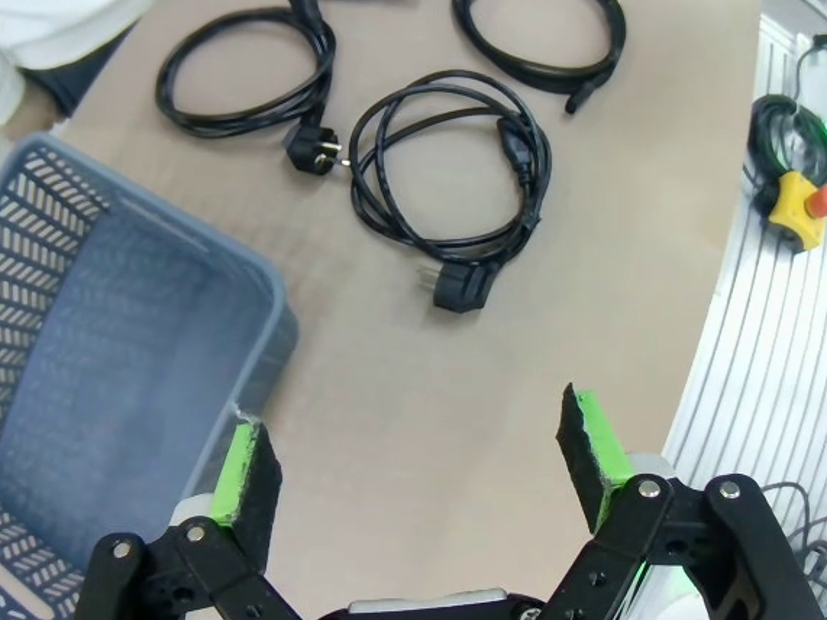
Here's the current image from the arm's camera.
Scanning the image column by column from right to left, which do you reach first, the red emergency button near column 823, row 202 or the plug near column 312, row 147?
the red emergency button
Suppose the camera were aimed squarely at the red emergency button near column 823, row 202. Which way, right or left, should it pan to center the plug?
left
